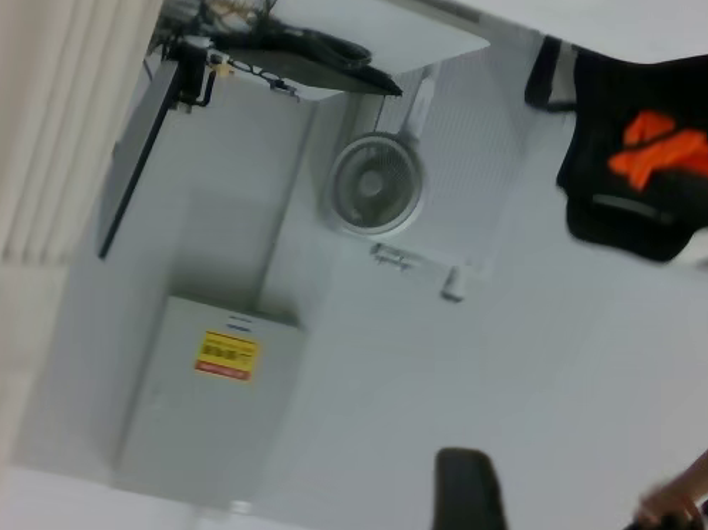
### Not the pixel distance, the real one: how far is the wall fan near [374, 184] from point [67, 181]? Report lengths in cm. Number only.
196

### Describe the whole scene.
The camera is tilted, looking across a room with pale walls and a fan near the top. A grey box with a yellow and red label is on the left, below a dark flat panel and some cables. A black item with something orange on it is at the upper right, and part of a hand shows at the lower right.

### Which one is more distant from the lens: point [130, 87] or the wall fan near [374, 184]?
wall fan near [374, 184]

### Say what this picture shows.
A tilted, blurry view of a pale room with a fan, a grey box bearing a yellow and red label, a dark flat panel with cables, and a black item with something orange on it.

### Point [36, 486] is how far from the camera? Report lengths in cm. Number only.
287

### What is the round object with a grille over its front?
A fan

